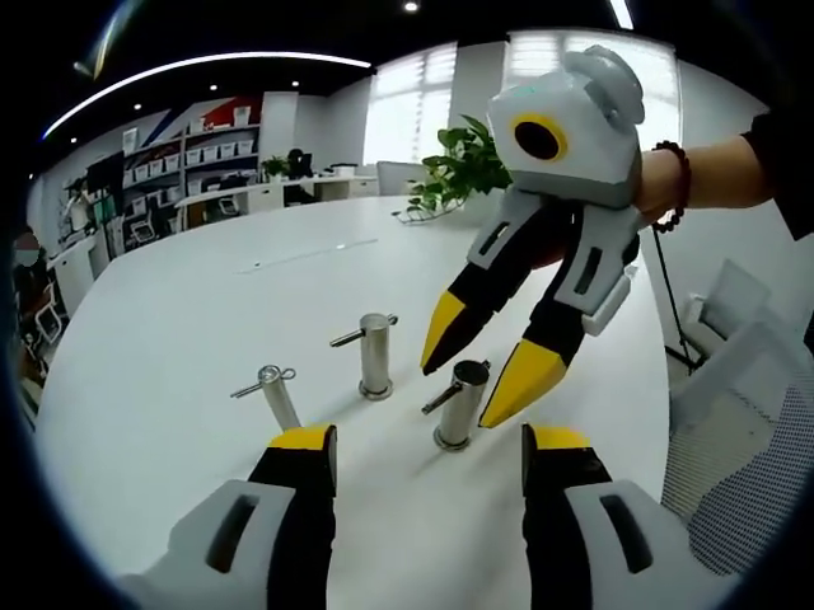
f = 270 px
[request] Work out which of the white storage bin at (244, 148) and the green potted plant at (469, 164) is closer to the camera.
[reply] the green potted plant
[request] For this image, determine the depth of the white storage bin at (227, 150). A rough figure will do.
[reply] 3190 mm
